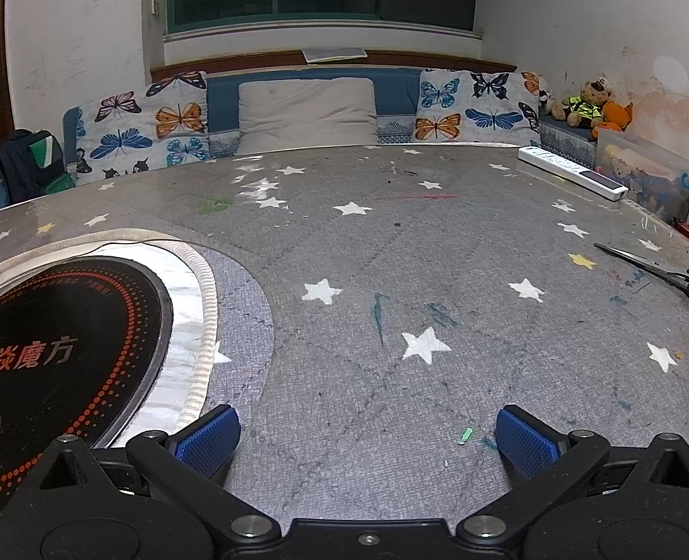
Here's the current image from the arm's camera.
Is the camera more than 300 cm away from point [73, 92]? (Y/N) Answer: N
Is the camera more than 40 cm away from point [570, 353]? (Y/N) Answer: N
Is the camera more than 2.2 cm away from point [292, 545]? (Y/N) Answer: Y
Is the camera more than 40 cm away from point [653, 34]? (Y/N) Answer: Y
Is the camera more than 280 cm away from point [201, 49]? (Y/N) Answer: N
